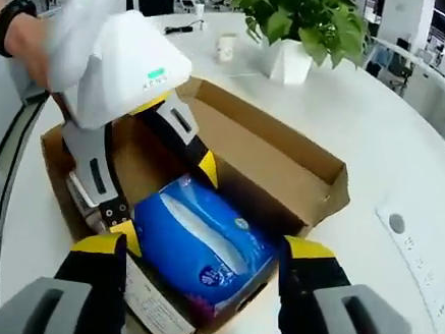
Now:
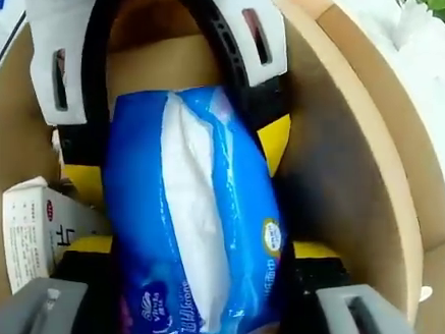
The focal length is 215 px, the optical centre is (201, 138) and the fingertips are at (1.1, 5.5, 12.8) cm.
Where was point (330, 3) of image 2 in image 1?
[200, 83]
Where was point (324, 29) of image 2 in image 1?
[202, 100]
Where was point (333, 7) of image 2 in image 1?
[203, 84]
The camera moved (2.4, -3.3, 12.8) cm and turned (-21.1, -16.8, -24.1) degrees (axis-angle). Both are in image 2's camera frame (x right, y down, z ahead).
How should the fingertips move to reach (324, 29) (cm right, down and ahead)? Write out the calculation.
Match in image 1: (202, 100)
Lens distortion: too large to triangulate
Depth by eye ≈ 20.0 cm
Right of the camera ≈ 14.5 cm
Down from the camera ≈ -12.9 cm
From the fingertips = (right, down, depth) - fingertips = (14.5, -12.9, 20.0) - (1.1, 5.5, 12.8) = (13.4, -18.4, 7.2) cm
Between the fingers? no
